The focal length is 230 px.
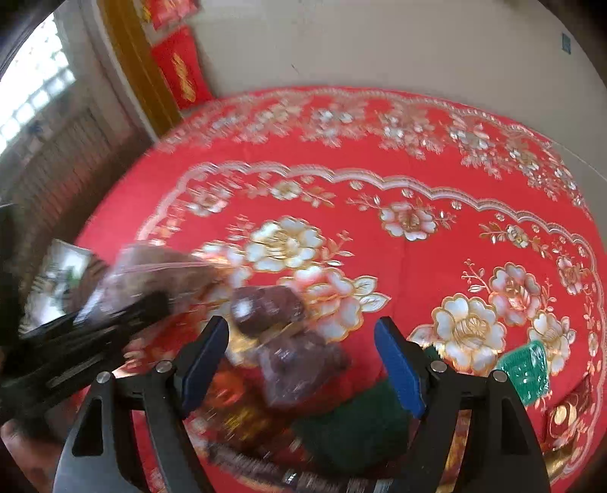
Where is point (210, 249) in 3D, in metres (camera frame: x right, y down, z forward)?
(-0.081, -0.006, 0.199)

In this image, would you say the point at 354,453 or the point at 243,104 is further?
the point at 243,104

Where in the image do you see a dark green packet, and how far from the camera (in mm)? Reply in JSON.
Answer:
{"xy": [356, 428], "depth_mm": 100}

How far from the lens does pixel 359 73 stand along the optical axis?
13.86 inches

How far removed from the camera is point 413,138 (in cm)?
24.2

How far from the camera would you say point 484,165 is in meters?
0.201

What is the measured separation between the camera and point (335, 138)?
0.262 meters

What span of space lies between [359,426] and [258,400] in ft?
0.189

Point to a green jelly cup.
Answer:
(525, 368)

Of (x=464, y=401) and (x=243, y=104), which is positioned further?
(x=243, y=104)

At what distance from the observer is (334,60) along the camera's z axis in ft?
1.123

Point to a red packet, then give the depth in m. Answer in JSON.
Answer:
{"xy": [235, 409], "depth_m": 0.102}

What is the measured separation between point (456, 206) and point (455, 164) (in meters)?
0.071

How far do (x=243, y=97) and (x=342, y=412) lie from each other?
0.574 m

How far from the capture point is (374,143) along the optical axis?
24.4 cm

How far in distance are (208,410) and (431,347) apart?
0.137m

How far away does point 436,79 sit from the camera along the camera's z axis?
294mm

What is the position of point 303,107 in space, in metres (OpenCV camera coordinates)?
(0.005, -0.247, 0.333)

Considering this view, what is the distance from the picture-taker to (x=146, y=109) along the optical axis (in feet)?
1.518

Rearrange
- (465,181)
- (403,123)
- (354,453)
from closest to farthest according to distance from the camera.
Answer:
(354,453)
(465,181)
(403,123)
